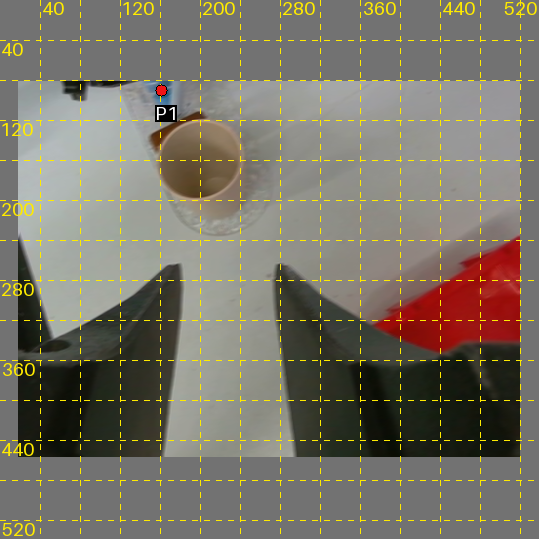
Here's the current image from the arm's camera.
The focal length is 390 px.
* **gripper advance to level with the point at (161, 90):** 0.30 metres
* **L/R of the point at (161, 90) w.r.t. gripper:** Left
